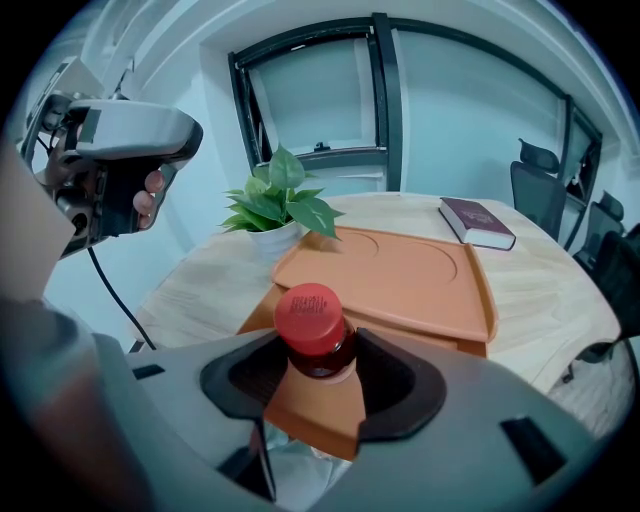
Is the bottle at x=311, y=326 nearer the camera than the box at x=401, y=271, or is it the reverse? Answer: The bottle
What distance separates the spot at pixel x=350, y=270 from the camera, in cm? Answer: Approx. 17.8 cm
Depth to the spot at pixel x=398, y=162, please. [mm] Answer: Approx. 735 mm
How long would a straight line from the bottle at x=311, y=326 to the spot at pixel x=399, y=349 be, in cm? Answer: Approx. 4.9 cm
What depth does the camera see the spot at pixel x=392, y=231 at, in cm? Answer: Approx. 36.4 cm
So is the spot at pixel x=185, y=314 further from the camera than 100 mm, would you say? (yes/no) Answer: Yes
